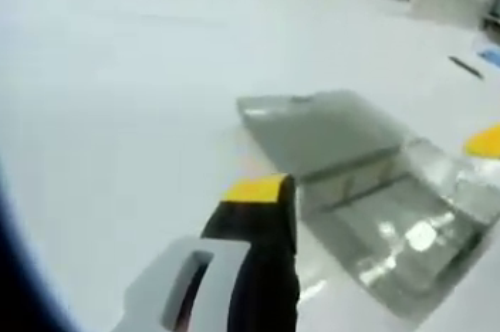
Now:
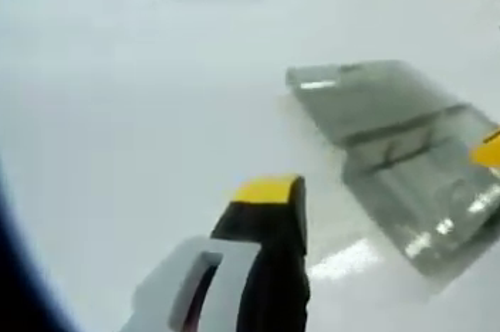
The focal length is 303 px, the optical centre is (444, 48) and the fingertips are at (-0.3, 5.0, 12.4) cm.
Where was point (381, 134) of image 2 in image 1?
[337, 169]
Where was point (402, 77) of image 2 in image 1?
[356, 109]
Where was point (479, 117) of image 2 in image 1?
[435, 150]
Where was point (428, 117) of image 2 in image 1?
[383, 151]
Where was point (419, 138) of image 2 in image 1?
[376, 174]
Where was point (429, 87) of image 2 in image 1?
[383, 120]
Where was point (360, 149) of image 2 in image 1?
[316, 186]
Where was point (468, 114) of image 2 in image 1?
[423, 148]
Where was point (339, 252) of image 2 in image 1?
[305, 295]
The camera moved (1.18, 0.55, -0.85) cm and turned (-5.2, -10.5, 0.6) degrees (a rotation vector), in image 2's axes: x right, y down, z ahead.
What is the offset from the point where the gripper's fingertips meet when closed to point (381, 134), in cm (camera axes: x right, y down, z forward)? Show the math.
In image 1: (337, 169)
Lens distortion: too large to triangulate
Depth by eye ≈ 24.4 cm
Right of the camera ≈ -5.3 cm
Down from the camera ≈ 7.2 cm
From the fingertips = (right, down, depth) − fingertips = (-5.3, 7.2, 24.4) − (-0.3, 5.0, 12.4) = (-5.0, 2.2, 12.0) cm
Between the fingers? no
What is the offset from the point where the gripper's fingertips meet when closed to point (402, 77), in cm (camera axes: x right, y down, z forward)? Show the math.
In image 1: (356, 109)
Lens distortion: too large to triangulate
Depth by eye ≈ 37.5 cm
Right of the camera = (x − centre x) × depth ÷ focal length = (402 − 444) × 37.5 ÷ 303 = -5.2 cm
Down from the camera = (y − centre y) × depth ÷ focal length = (77 − 48) × 37.5 ÷ 303 = 3.6 cm
From the fingertips = (right, down, depth) − fingertips = (-5.2, 3.6, 37.5) − (-0.3, 5.0, 12.4) = (-4.9, -1.4, 25.1) cm
Between the fingers? no
